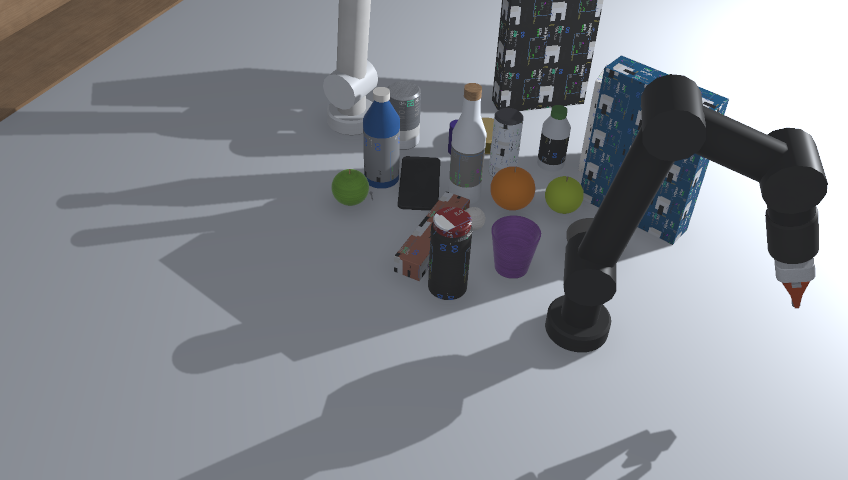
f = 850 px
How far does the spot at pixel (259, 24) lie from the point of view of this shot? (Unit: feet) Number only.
6.6
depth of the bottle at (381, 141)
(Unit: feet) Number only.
4.9
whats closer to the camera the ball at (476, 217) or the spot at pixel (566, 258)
spot at pixel (566, 258)
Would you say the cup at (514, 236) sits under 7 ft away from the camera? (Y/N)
Y.
